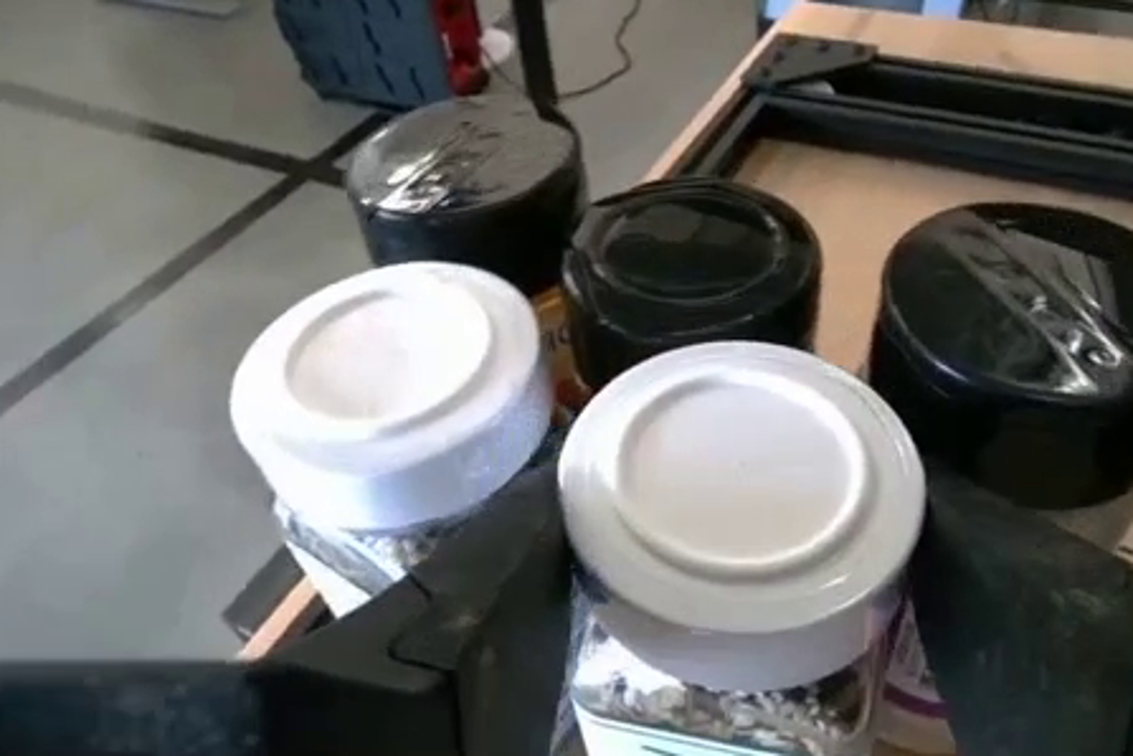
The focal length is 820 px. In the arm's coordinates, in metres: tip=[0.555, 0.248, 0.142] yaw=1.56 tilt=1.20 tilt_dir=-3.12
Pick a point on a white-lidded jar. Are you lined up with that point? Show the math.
White-lidded jar: at (741, 536)
Where the gripper would land if lowered straight down: (732, 505)
Gap right in the image ~ 0.000 m
Gap up in the image ~ -0.014 m
Image right, in the arm's axes = (cos(yaw), sin(yaw)) = (cos(1.56), sin(1.56)) = (0.011, 1.000)
Image up, in the arm's axes = (-sin(yaw), cos(yaw)) = (-1.000, 0.011)
Move = gap right * image right + gap up * image up = 0.000 * (0.011, 1.000) + (-0.014) * (-1.000, 0.011) = (0.014, 0.000) m
Goal = tip + move = (0.555, 0.248) + (0.014, 0.000) = (0.569, 0.248) m
Length of the move = sqrt(0.014**2 + 0.000**2) = 0.014 m
Lined up (within 0.02 m)? 0.014 < 0.02, so yes
